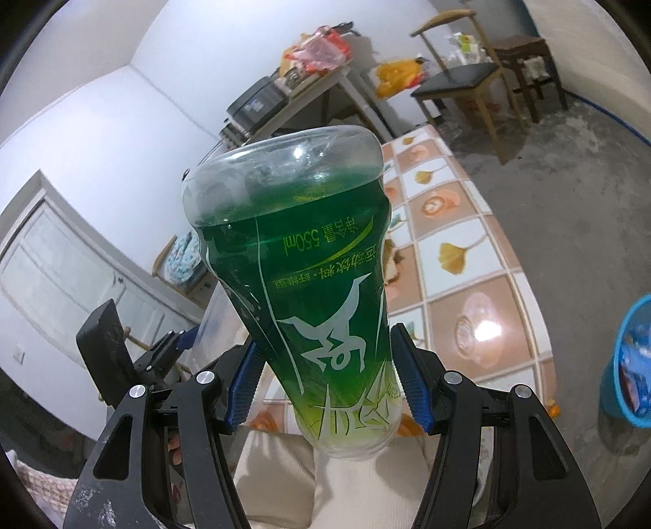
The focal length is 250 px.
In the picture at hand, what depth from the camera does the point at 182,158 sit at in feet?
5.688

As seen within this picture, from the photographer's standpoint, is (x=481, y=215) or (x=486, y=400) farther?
(x=481, y=215)

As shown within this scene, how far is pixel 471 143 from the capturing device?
100.7 centimetres

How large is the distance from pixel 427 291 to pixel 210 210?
20.4cm

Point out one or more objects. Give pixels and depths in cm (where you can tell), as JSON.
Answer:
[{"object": "green bottle", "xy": [309, 293], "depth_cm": 7.6}, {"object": "blue bin", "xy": [631, 362]}]

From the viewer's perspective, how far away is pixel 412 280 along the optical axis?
0.803 feet

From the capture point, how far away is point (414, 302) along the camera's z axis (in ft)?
0.732

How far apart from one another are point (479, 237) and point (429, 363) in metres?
0.191

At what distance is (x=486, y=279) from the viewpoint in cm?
18.8

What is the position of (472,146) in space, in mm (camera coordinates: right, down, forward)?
(697, -589, 992)

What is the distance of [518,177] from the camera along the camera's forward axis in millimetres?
721

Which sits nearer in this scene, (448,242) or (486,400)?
(486,400)

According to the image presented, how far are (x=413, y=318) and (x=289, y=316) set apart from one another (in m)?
0.164

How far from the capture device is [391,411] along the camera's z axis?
0.365ft

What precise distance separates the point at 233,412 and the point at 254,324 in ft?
0.105

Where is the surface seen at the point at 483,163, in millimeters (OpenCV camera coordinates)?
(669, -450, 883)

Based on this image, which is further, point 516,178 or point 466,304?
point 516,178

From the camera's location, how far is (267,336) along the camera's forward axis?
0.277 ft
